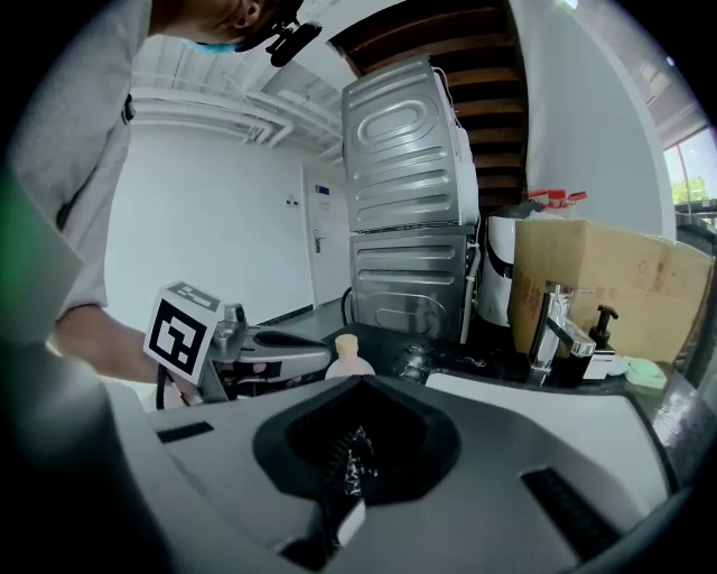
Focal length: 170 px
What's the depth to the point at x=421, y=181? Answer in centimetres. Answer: The depth is 53.9 cm.
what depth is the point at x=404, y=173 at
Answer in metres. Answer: Depth: 0.562 m.
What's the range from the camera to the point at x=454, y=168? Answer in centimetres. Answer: I'd say 47.0 cm.
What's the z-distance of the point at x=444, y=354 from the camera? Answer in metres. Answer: It's roughly 0.331 m from the lens.
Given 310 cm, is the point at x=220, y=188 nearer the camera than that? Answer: yes
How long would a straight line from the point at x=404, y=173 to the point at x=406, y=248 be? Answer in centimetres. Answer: I'd say 29.4 cm.
